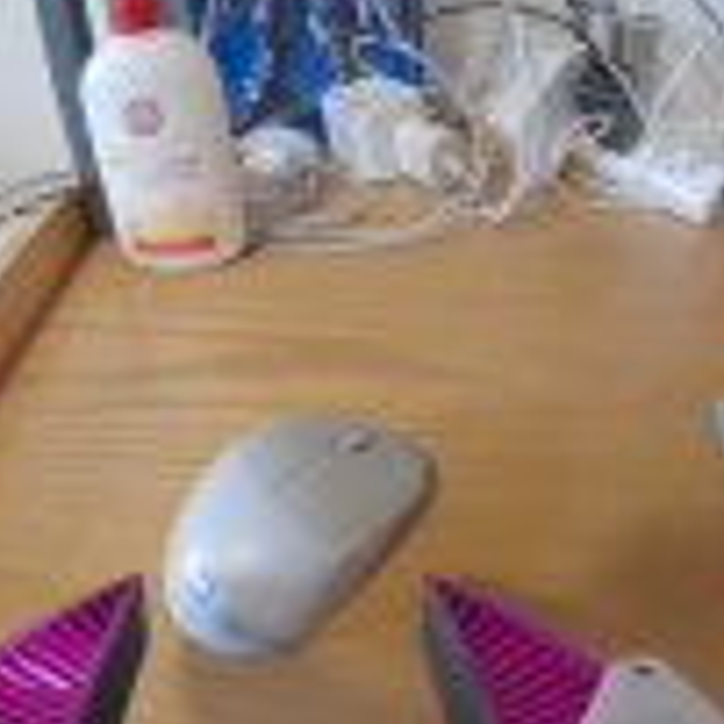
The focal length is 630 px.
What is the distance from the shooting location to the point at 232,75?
47.3 centimetres

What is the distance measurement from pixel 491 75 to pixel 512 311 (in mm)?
305

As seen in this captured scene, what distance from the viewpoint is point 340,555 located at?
207 millimetres

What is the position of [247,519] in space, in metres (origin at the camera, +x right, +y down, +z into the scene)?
(-0.038, 0.054, 0.208)

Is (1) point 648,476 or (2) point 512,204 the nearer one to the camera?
(1) point 648,476

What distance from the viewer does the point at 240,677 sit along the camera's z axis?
0.642 ft

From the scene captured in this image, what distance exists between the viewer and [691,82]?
0.510 metres

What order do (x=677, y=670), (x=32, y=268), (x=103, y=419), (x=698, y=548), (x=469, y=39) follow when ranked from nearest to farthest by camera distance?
(x=677, y=670)
(x=698, y=548)
(x=103, y=419)
(x=32, y=268)
(x=469, y=39)

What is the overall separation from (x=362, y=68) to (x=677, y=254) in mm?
281

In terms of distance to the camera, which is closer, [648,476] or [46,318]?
[648,476]

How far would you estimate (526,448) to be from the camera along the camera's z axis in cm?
27.0

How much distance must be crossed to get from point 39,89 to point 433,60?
1.369ft

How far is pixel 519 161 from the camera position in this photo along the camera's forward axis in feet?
1.362

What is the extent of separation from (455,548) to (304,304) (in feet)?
0.564

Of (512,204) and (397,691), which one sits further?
(512,204)

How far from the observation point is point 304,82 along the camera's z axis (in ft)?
1.558

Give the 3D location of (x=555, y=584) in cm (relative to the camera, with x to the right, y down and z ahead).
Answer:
(7.5, 8.3, 22.0)

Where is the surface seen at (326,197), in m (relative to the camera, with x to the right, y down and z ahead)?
(-0.024, -0.119, 0.445)

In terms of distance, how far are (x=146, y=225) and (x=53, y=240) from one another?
7.6 cm

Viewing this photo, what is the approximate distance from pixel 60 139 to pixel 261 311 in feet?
1.444

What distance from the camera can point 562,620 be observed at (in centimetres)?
20.9

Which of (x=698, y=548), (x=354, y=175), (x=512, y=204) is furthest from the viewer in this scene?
(x=354, y=175)

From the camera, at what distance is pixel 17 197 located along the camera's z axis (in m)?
0.589
